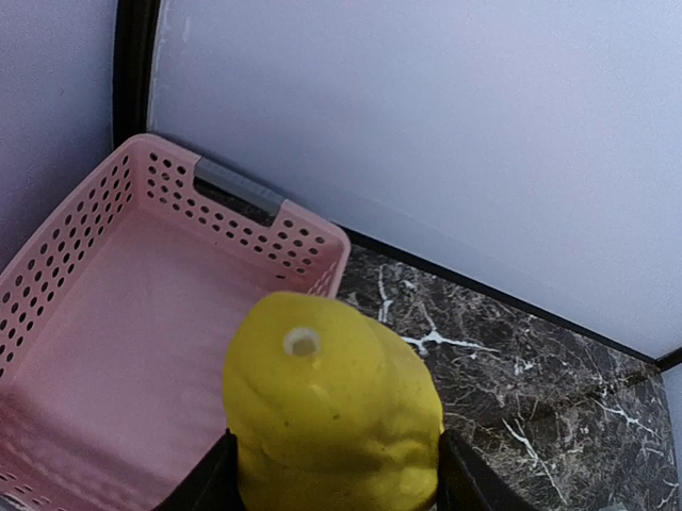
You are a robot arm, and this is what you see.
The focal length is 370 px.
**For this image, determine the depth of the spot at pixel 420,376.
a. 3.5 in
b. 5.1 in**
a.

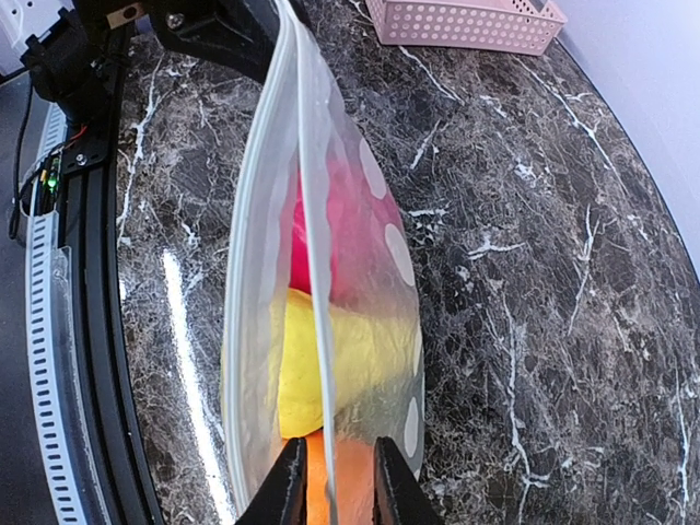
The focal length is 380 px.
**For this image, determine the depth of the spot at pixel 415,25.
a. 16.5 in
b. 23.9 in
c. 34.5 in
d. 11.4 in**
a.

